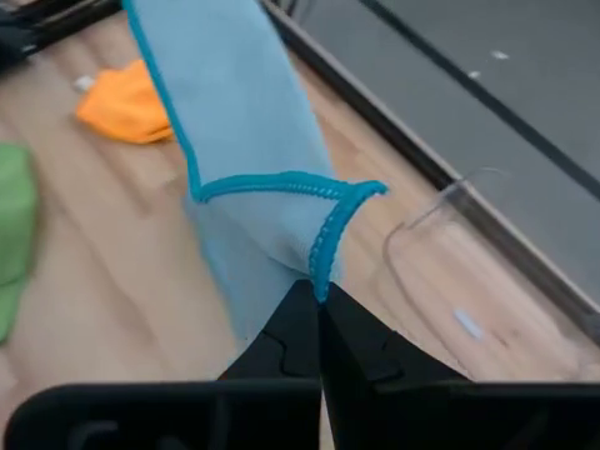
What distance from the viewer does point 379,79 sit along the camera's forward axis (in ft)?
5.727

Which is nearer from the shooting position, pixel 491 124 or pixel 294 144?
pixel 294 144

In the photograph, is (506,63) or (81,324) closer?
(81,324)

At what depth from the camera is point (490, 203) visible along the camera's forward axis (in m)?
0.532

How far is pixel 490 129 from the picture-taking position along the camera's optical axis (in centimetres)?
167.3

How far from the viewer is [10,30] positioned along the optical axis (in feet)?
1.828

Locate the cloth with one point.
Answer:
[250,188]

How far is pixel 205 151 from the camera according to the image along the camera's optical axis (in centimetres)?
16.2

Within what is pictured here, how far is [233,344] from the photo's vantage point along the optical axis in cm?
44.8

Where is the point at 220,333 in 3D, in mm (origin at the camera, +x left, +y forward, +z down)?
(90, 452, 122)

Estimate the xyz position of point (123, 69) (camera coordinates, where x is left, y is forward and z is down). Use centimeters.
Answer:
(26.4, 59.2, -23.2)

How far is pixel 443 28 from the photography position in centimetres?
188.4

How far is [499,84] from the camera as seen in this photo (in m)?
1.771

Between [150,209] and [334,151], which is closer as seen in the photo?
[150,209]

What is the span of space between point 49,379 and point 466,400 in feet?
1.635

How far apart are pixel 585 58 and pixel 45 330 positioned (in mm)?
2282

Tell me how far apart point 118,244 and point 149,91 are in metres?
0.216

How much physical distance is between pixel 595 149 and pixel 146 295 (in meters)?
1.862
